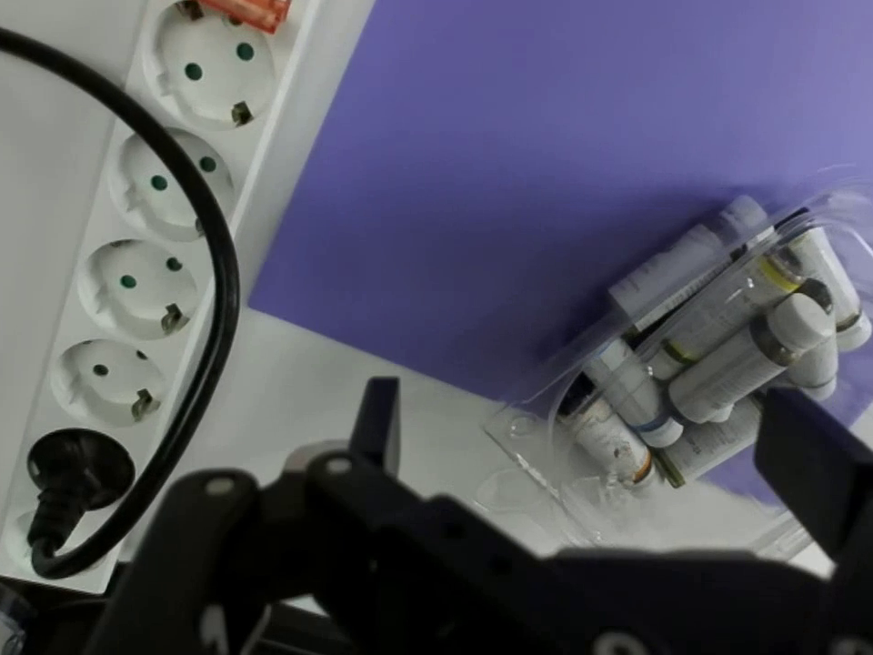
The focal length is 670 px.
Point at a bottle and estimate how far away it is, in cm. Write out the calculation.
Pixel: (787, 330)
Endpoints: (675, 415), (820, 306)
Apparent size = √((820 - 675)² + (415 - 306)²) = 181 px
True size ≈ 7.7 cm
Depth = focal length × true size / apparent size = 670 × 7.7 / 181 = 28.5 cm
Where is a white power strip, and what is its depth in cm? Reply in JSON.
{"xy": [209, 65], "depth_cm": 22.8}
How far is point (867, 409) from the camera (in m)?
0.375
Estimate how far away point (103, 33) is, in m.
0.240
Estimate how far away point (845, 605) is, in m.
0.077
